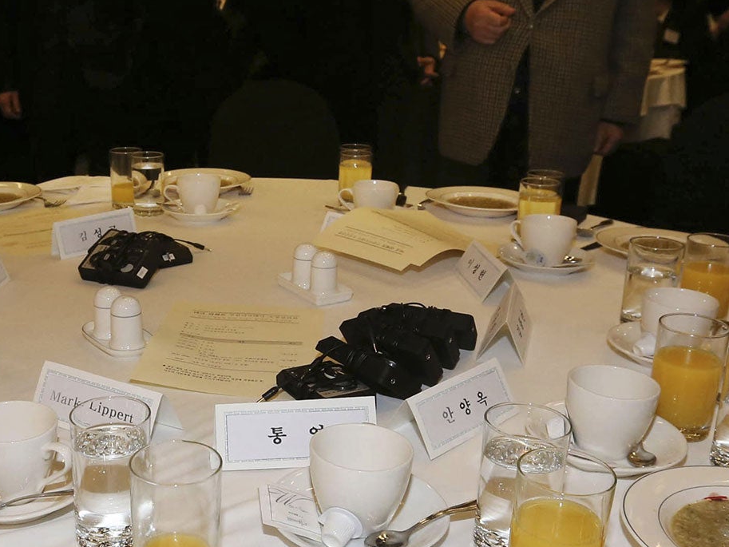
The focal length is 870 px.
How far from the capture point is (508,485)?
35.9 inches

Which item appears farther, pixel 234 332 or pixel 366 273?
pixel 366 273

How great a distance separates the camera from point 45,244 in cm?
187

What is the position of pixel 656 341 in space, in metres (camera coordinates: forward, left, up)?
(1.24, -0.40, -0.10)

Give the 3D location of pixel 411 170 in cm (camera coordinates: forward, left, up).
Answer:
(474, -24, 55)

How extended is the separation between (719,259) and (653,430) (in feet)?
1.70

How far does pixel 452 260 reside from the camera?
5.96 feet

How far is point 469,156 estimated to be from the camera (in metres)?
3.08

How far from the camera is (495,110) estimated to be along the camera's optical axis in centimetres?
301

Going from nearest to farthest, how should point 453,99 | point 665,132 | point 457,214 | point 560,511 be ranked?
1. point 560,511
2. point 457,214
3. point 453,99
4. point 665,132

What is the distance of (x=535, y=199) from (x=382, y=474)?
46.9 inches

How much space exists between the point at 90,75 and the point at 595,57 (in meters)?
1.96

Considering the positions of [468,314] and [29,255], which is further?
[29,255]

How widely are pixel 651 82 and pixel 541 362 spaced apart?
4.62 m

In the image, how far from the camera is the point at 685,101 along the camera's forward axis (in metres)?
6.37

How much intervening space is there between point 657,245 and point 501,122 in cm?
119

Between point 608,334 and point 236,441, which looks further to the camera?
point 608,334

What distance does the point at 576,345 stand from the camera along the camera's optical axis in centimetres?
142

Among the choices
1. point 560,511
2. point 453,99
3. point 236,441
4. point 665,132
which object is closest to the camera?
point 560,511

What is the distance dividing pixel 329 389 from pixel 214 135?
6.43ft

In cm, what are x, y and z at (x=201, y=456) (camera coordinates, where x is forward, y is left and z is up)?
(82, 16, -18)

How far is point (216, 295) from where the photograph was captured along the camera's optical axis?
1568 millimetres

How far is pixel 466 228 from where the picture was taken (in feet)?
6.84
